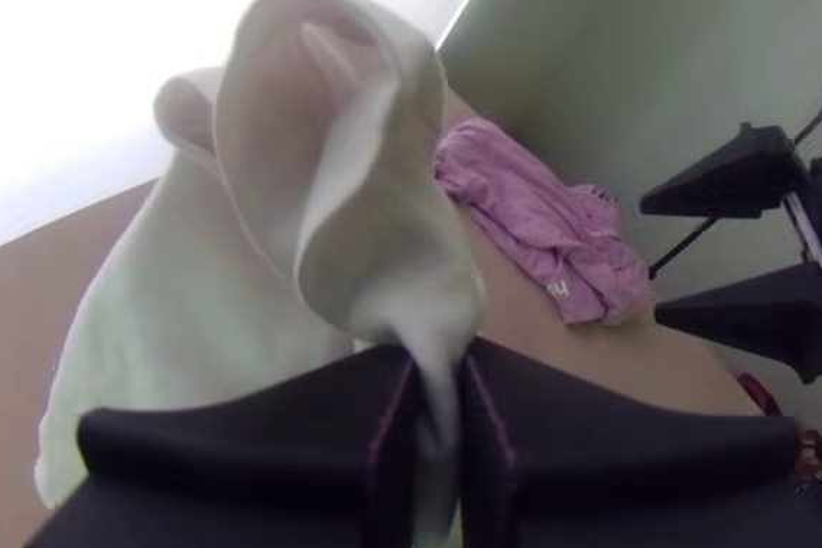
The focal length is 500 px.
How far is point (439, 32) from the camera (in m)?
0.968
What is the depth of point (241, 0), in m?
0.548
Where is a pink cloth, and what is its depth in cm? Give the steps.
Location: (551, 223)
Opposite edges: (463, 123), (638, 312)
Span in pixels = sqrt((638 - 463)**2 + (312 - 123)**2) = 258 px
Physical span ~ 30.1 cm
Distance from the camera = focal length * physical span / span in pixels = 500 * 30.1 / 258 = 58.3 cm
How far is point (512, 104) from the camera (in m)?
1.728
